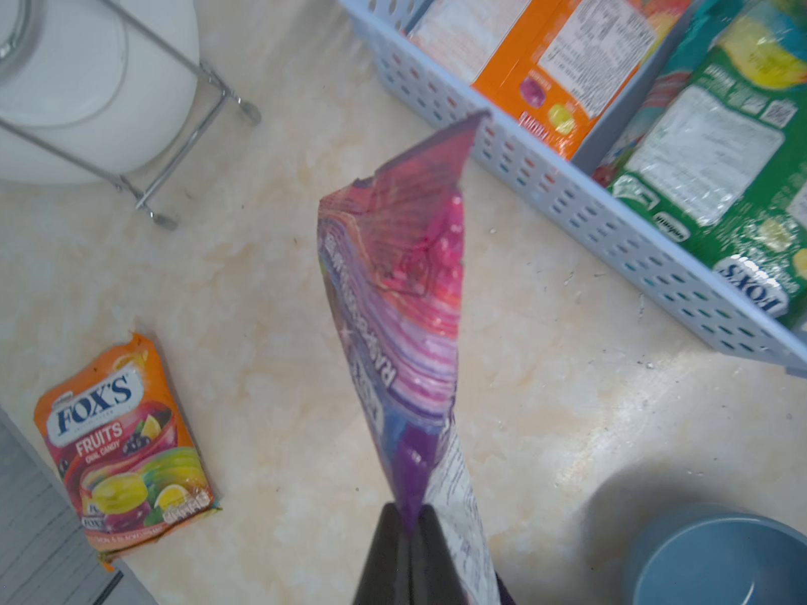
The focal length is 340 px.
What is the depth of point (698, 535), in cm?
22.7
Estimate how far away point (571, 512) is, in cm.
24.6
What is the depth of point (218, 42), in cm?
27.8
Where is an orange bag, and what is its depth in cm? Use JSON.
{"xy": [109, 421], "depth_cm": 27.8}
